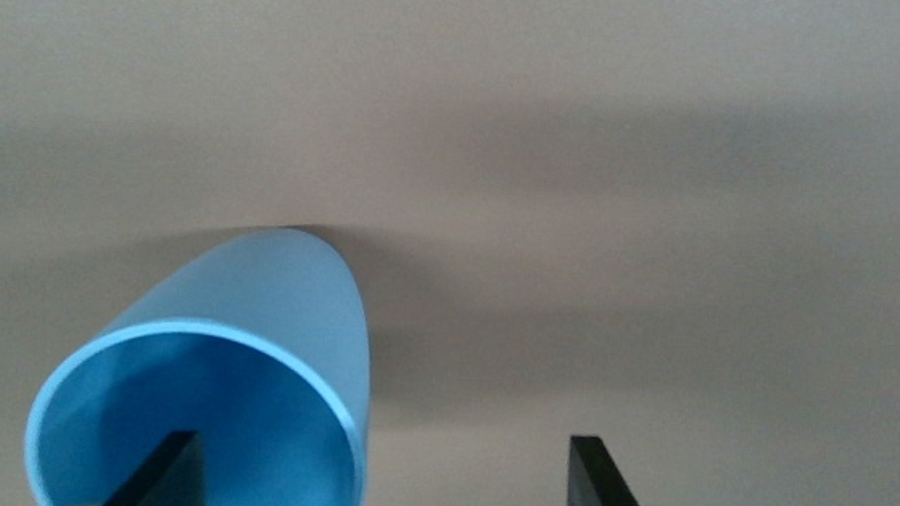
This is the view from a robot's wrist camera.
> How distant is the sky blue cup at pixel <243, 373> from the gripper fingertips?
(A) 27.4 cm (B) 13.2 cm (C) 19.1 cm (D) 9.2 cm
(D) 9.2 cm
